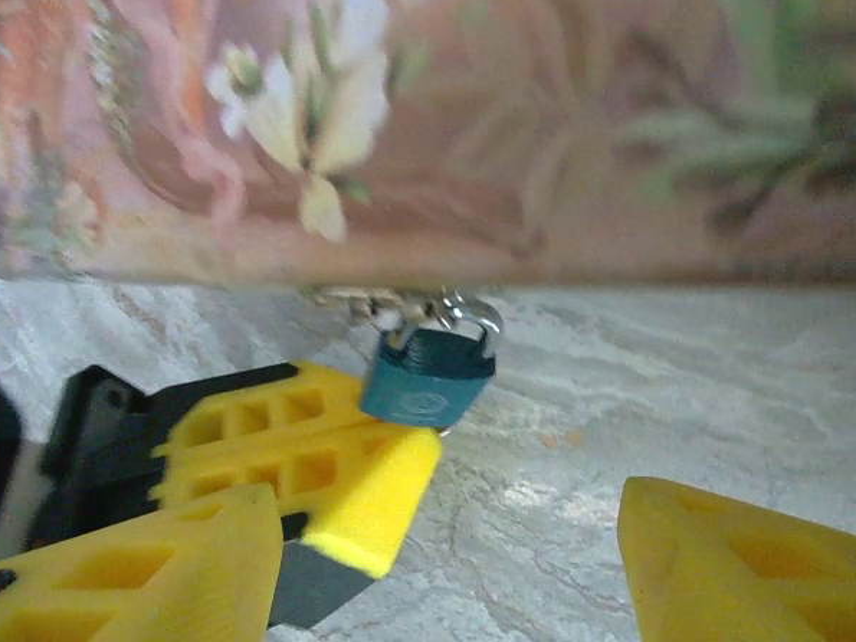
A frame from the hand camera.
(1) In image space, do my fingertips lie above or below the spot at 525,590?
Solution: Above
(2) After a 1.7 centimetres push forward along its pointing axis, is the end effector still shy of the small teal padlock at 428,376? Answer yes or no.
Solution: Yes
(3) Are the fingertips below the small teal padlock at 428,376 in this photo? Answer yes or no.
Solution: Yes
